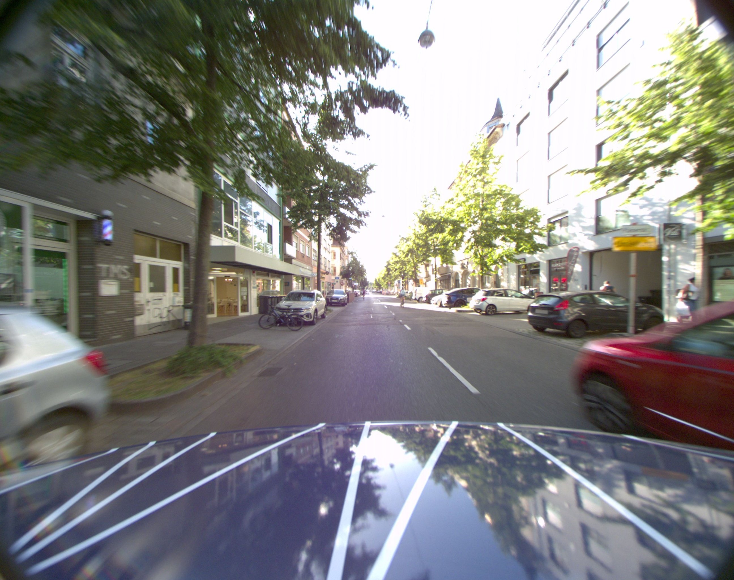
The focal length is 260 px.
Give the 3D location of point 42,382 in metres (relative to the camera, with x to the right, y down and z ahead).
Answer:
(-2.55, 0.70, 2.02)

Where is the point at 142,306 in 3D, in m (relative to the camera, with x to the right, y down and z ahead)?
(-6.82, 0.41, 7.79)

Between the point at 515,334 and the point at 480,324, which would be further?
the point at 480,324

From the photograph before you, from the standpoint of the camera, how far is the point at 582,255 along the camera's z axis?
15.1 meters

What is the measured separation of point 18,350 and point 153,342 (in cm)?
684

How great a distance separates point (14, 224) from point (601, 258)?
2266 centimetres

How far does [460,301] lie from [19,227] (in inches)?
773

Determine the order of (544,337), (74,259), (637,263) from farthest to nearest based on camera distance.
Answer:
(637,263) → (544,337) → (74,259)

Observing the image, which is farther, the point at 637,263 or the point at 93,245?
the point at 637,263

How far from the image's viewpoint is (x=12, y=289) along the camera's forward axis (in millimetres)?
4725

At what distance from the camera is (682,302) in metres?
9.45

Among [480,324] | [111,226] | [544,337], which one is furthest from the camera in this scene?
[480,324]

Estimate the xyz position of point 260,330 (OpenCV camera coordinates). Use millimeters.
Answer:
(-4019, 1416, 9623)

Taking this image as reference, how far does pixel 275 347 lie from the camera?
755 centimetres

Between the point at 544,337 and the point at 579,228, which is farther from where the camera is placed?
the point at 579,228

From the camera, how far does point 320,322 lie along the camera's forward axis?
13.2 m

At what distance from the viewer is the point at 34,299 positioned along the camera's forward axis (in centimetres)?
547

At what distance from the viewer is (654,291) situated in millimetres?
15152

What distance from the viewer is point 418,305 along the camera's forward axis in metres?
26.8

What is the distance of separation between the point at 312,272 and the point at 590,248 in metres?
24.7

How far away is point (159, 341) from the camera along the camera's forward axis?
7690mm

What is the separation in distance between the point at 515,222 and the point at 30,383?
696 inches

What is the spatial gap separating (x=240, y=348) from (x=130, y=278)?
3.58 m
